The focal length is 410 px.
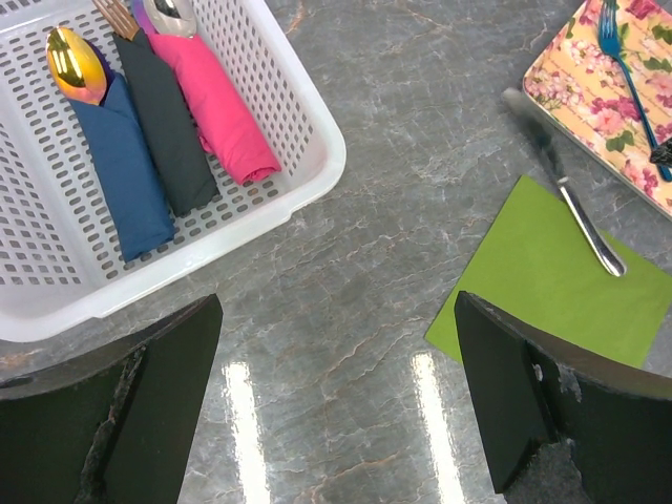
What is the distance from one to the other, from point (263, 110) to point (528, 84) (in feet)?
0.95

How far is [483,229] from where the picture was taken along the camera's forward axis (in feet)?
1.36

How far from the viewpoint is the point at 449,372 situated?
1.251 feet

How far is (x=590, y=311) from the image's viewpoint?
408mm

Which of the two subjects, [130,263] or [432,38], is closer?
[130,263]

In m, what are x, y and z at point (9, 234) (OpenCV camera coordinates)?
(-0.246, -0.014, 0.301)

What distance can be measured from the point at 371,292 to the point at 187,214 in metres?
0.18

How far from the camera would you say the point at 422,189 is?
0.41 metres

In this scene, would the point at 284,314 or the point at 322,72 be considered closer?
the point at 284,314

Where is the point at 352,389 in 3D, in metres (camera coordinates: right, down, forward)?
(0.009, 0.121, 0.368)

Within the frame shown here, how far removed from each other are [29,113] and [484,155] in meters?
0.45

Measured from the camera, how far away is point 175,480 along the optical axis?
4.36 inches

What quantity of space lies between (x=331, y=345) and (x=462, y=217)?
18.1cm

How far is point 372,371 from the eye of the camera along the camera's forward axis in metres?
0.37

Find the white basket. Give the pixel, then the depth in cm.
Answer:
[315,180], 29.2 cm

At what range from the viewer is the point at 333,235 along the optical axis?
0.39 meters

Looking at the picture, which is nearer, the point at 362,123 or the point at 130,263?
the point at 130,263

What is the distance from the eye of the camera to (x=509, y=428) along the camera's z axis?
0.337ft
